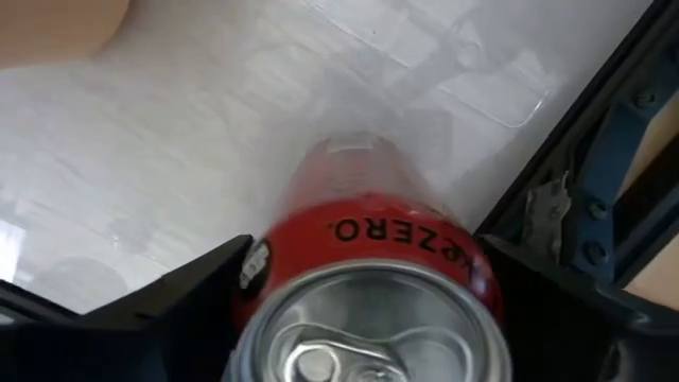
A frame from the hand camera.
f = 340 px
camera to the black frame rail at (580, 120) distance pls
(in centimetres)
In this image, the depth of the black frame rail at (580, 120) is roughly 15.9 cm.

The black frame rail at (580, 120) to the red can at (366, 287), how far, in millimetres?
The black frame rail at (580, 120) and the red can at (366, 287) sit about 152 mm from each other.

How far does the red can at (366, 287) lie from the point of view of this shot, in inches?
The range from the camera to the red can at (366, 287) is 2.6 in.

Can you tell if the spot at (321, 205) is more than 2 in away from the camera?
yes

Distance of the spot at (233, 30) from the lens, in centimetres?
The spot at (233, 30) has a depth from the camera of 16.9 cm.

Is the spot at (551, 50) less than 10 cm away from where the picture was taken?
no

